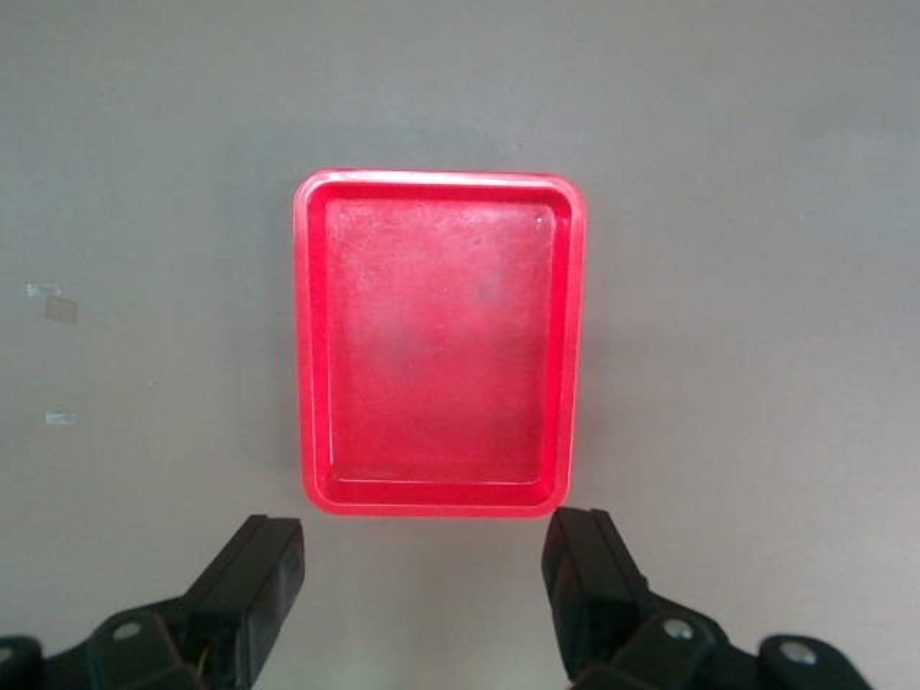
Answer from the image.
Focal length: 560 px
Can the camera see the red tray right now? Return a boolean. Answer: True
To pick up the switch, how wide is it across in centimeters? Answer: Not found.
